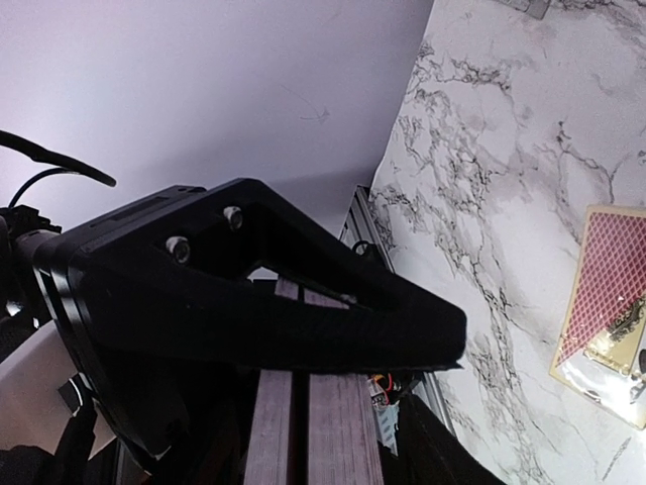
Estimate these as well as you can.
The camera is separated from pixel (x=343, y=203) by 56.1 cm.
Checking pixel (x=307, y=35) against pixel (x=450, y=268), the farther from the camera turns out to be pixel (x=307, y=35).
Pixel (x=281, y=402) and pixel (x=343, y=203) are 50.6 cm apart.
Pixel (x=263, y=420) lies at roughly 6.3 cm from the camera.
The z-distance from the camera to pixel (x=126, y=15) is 32.0 cm.
